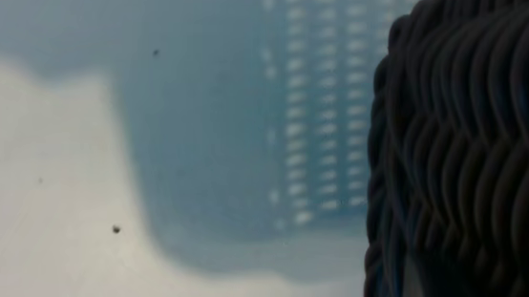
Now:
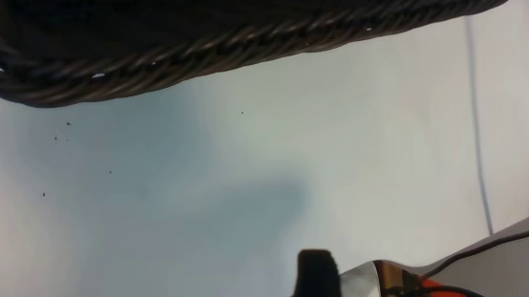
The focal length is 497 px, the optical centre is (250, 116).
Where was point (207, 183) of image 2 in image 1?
out of view
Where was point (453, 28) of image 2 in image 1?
out of view
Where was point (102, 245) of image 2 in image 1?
out of view
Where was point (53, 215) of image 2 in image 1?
out of view
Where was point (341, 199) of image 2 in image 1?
out of view
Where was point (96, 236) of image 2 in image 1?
out of view
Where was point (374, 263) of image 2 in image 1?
out of view
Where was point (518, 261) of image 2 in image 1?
out of view
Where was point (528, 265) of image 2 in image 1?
out of view
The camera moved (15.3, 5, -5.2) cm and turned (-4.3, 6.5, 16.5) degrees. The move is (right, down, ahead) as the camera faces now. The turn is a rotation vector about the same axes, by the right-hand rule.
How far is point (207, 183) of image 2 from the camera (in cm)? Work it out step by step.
In image 1: out of view, so can't triangulate
Depth by eye ≈ 31.5 cm
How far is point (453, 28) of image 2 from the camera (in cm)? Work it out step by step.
In image 1: out of view, so can't triangulate
Depth by eye ≈ 41.5 cm
